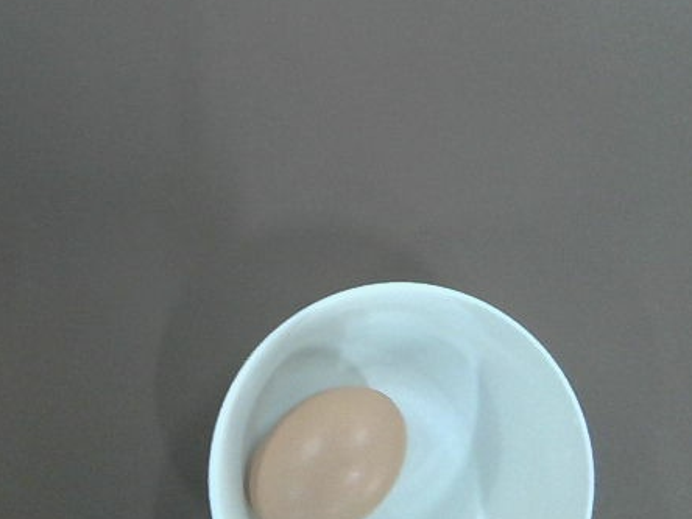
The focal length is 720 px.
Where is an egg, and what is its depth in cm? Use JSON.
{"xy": [329, 460], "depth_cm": 21.1}
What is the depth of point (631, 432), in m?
0.224
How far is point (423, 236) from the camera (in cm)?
23.1
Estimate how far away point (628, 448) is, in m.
0.224
